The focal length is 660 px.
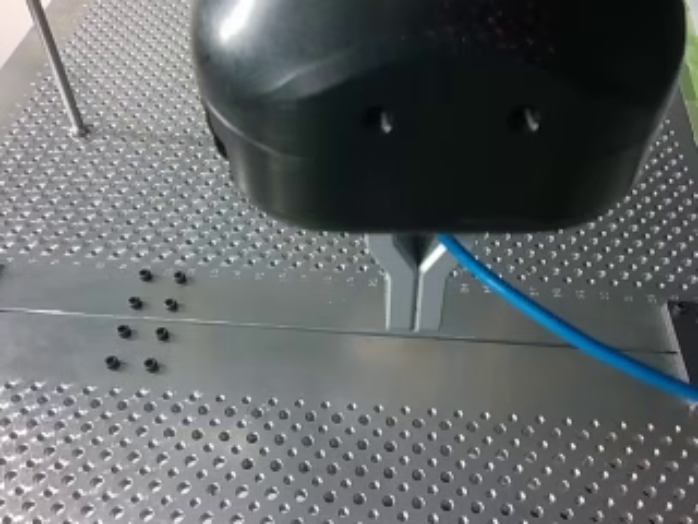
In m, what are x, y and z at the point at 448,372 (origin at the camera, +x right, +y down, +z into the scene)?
(0.078, 0.086, 0.515)

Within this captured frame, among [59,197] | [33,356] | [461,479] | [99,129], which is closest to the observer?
[461,479]

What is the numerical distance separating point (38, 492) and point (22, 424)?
0.187 feet

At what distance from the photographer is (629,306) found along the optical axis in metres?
0.56

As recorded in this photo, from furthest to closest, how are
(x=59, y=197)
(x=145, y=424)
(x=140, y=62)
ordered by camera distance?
(x=140, y=62) > (x=59, y=197) > (x=145, y=424)

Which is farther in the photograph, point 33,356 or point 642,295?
point 642,295

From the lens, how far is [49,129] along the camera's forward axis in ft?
2.35

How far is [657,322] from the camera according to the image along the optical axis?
54.8 centimetres

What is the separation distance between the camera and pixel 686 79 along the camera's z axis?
2.581 ft

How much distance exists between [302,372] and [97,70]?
490 mm

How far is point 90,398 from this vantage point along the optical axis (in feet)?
1.64

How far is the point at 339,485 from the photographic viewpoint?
0.45 m

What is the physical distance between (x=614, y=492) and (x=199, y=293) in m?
0.36

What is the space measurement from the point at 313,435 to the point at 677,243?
383 millimetres

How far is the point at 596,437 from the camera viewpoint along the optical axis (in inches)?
18.79

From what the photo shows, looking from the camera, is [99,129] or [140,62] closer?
[99,129]

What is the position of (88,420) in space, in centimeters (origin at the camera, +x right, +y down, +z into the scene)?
(-19.0, 11.6, 48.8)

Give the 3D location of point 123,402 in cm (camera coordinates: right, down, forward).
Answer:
(-16.9, 10.5, 49.9)

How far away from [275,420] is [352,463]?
0.07 metres

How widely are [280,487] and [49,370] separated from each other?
0.21 metres

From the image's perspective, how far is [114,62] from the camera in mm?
807

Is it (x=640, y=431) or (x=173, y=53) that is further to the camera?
(x=173, y=53)

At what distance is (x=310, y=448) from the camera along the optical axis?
1.548 ft
